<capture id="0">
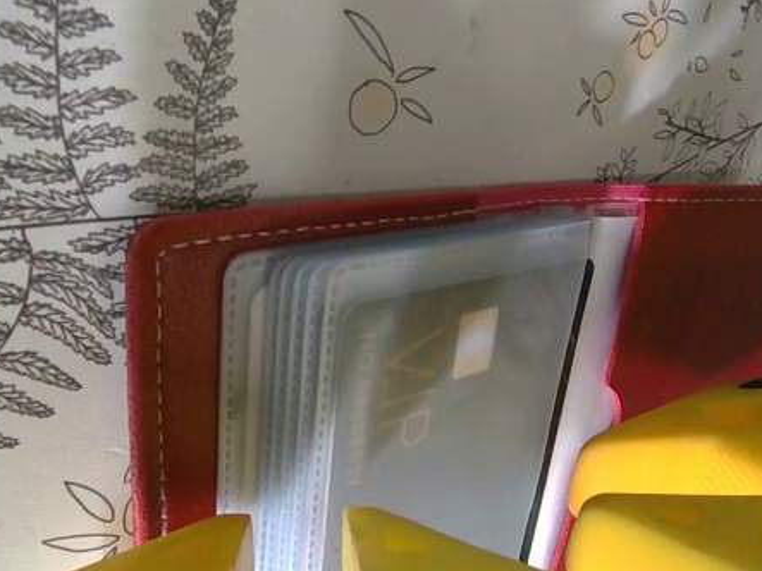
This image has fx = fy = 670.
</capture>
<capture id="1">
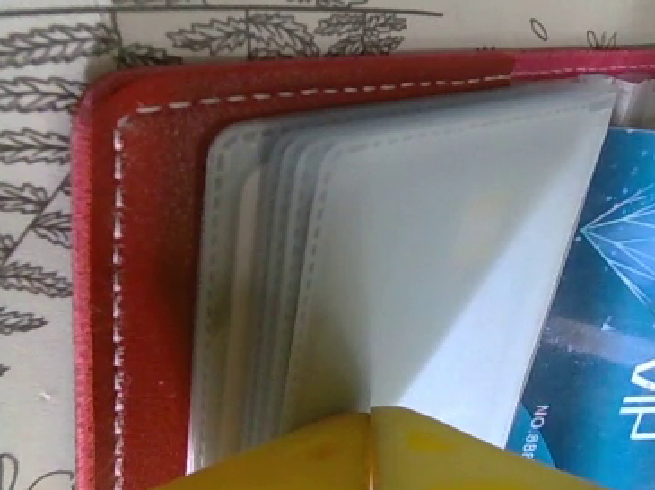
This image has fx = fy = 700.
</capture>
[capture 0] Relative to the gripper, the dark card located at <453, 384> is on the right.
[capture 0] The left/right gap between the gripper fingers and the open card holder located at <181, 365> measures 0.015 meters to the left.
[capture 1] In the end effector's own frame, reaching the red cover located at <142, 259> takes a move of 0.023 meters to the left, 0.036 meters up and 0.011 meters back.
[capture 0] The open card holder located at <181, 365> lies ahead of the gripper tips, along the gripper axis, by 0.005 meters.
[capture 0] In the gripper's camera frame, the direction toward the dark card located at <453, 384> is up.
